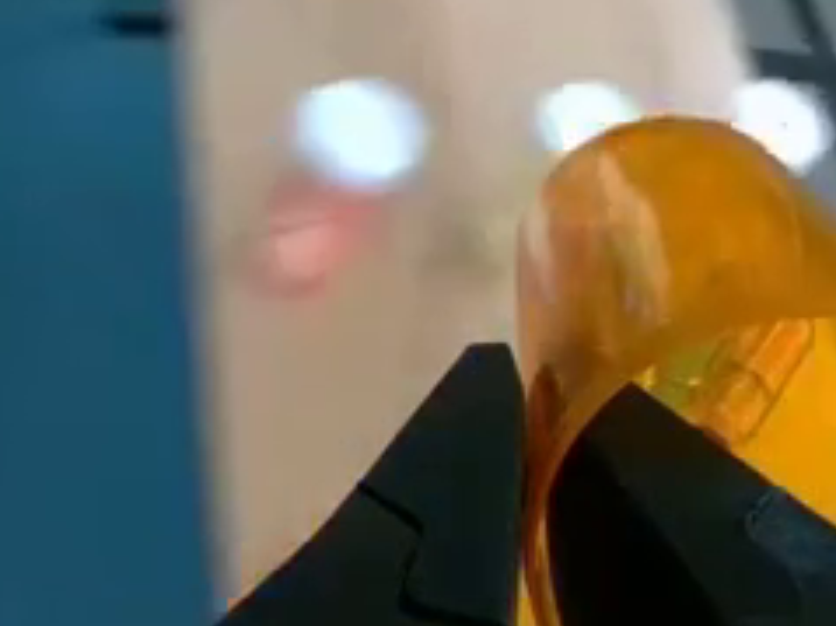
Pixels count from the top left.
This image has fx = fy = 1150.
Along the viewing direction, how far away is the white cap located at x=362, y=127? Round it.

It's 25 cm away.

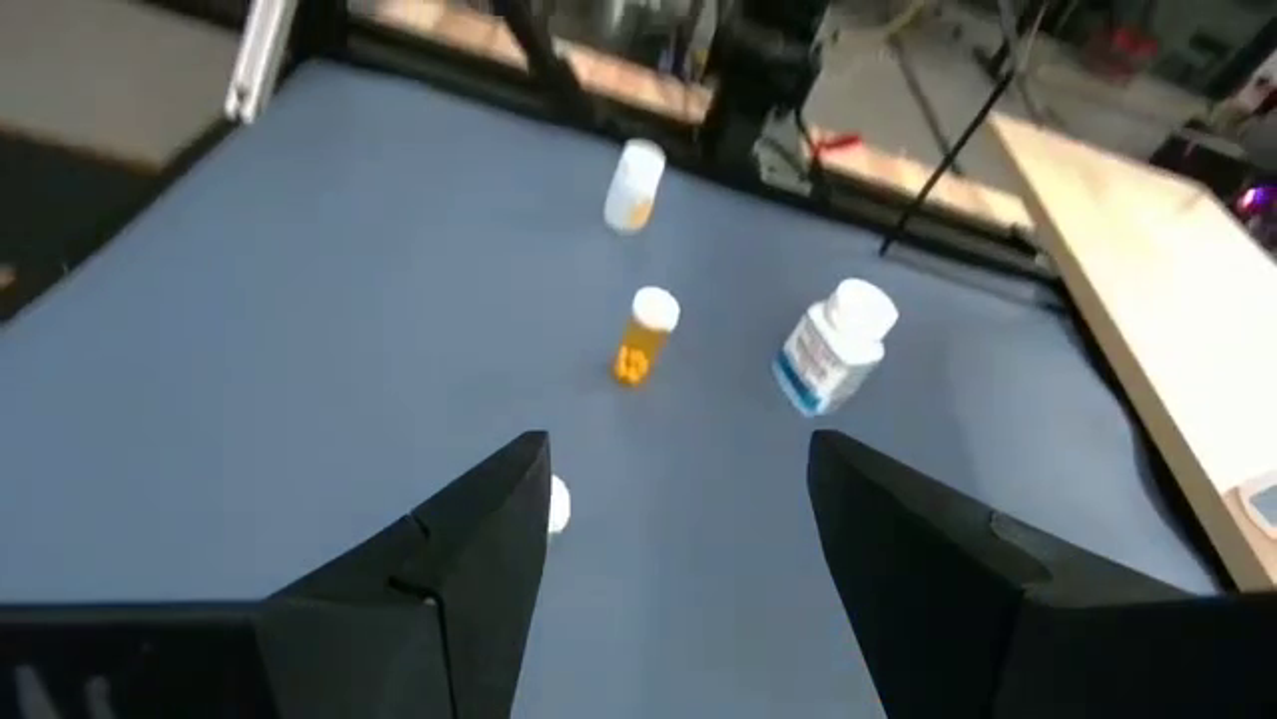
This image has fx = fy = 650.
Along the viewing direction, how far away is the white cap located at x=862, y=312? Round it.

It's 39 cm away.

